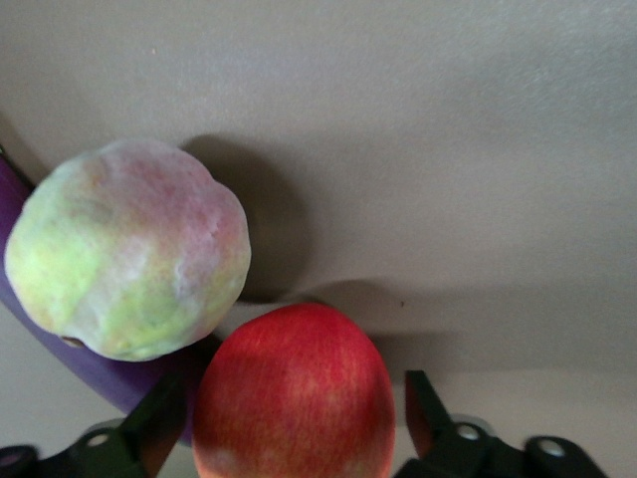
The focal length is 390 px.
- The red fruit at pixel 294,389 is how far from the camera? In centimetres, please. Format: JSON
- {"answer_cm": 12.7}
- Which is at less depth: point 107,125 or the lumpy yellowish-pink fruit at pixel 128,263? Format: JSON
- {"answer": "lumpy yellowish-pink fruit at pixel 128,263"}
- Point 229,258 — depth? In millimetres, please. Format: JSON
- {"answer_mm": 126}
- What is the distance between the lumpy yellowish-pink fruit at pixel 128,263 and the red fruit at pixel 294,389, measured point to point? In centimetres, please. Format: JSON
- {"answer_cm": 6.5}
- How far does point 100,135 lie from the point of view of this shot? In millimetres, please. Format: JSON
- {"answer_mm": 163}
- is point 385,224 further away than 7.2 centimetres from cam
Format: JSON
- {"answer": true}
